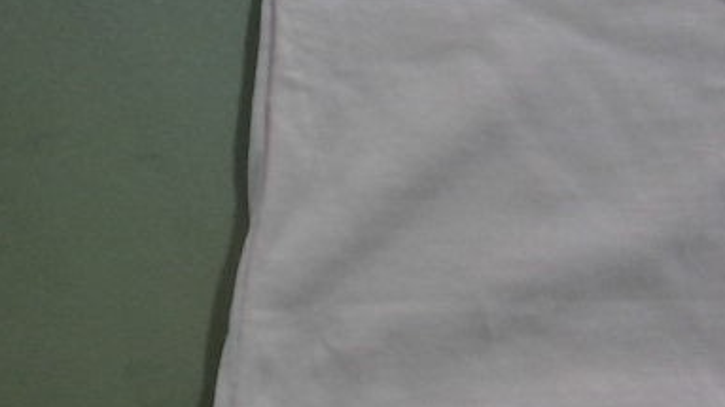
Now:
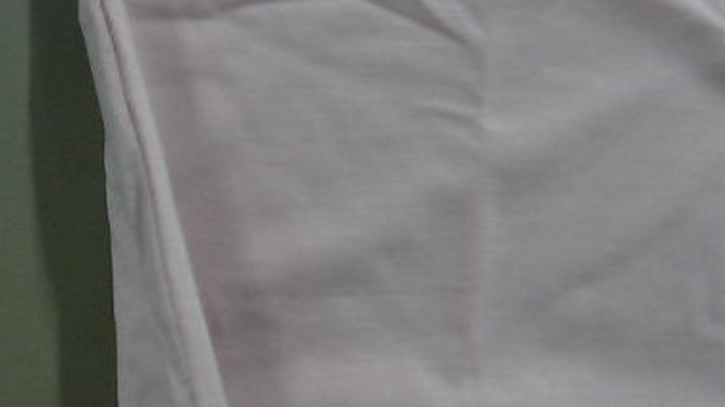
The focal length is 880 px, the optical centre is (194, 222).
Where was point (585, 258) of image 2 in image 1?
out of view
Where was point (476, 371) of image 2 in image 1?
out of view
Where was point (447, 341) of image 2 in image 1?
out of view
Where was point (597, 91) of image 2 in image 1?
out of view
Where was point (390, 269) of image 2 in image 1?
[681, 270]
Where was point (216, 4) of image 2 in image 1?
out of view
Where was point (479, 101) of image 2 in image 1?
out of view
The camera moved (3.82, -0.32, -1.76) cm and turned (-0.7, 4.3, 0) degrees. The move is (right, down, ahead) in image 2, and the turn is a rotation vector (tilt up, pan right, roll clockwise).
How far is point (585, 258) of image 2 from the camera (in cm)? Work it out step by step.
Same point in image 1: out of view, so can't triangulate
Estimated depth ≈ 20.3 cm
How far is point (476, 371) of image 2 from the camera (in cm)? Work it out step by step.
Same point in image 1: out of view, so can't triangulate
Estimated depth ≈ 19.8 cm
